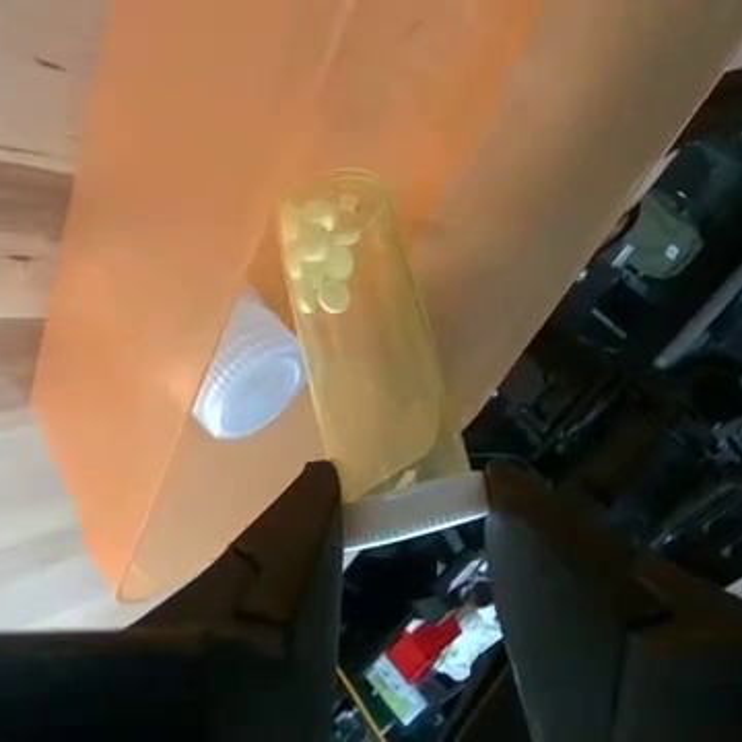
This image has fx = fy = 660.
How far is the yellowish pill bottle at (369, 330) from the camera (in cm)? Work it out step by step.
True span ~ 2.3 cm
Edges: (302, 347), (424, 317)
Apparent span = sqrt((424 - 302)**2 + (347 - 317)**2) = 126 px
Distance = focal length * true span / apparent span = 660 * 2.3 / 126 = 12.0 cm
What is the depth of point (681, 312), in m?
0.803
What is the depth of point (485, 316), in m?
0.300
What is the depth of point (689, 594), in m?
0.063
